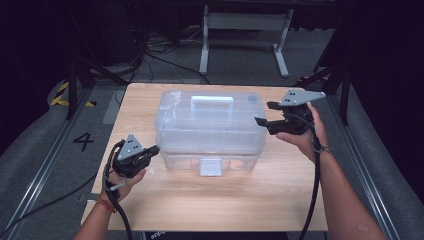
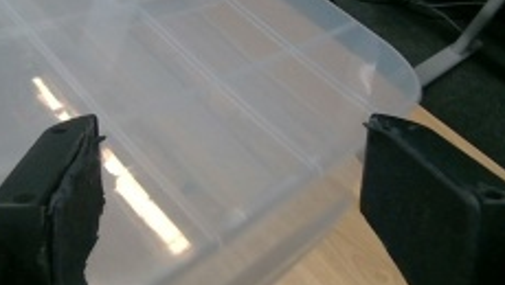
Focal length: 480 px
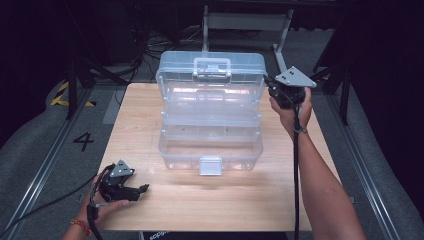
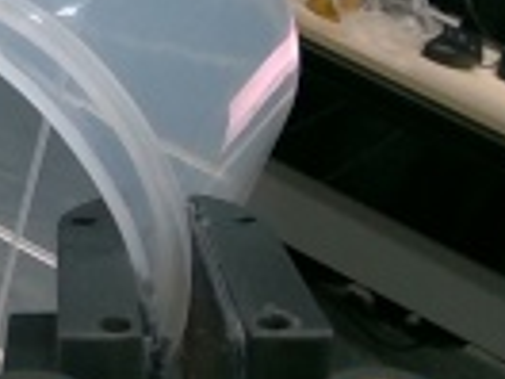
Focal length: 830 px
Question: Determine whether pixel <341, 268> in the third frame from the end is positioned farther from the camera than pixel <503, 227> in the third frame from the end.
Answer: yes

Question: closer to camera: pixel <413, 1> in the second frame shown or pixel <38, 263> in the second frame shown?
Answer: pixel <38, 263> in the second frame shown

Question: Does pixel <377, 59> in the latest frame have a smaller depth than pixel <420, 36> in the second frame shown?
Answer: yes

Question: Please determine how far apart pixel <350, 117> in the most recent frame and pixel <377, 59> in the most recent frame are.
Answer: approx. 69.7 centimetres

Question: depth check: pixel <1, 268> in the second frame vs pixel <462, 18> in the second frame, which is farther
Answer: pixel <462, 18> in the second frame

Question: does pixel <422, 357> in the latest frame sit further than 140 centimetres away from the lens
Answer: yes

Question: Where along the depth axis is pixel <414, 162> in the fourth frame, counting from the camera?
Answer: approx. 183.9 centimetres

